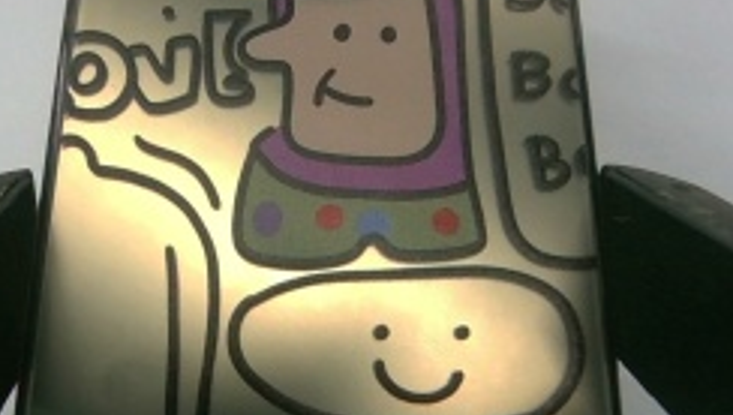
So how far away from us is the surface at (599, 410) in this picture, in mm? 83mm
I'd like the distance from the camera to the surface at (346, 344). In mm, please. 80mm
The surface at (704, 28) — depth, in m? 0.17m
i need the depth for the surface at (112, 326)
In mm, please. 77mm
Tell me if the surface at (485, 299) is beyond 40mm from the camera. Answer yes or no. yes
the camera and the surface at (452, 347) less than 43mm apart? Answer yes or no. no
